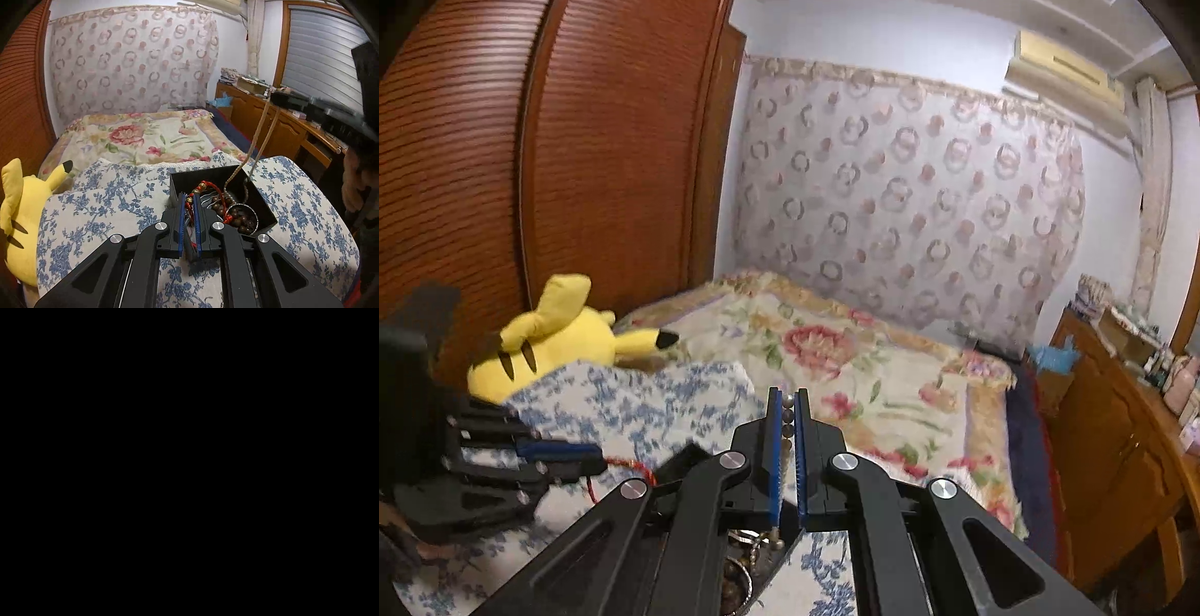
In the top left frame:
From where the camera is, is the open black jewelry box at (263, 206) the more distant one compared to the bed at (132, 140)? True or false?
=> false
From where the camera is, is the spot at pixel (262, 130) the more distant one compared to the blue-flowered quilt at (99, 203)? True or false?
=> true
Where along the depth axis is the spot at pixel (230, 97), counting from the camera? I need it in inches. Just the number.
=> 69.8
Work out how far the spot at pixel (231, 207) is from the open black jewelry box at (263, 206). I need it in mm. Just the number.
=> 52
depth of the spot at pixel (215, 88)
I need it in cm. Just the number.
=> 207.1
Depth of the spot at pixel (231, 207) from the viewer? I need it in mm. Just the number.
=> 220
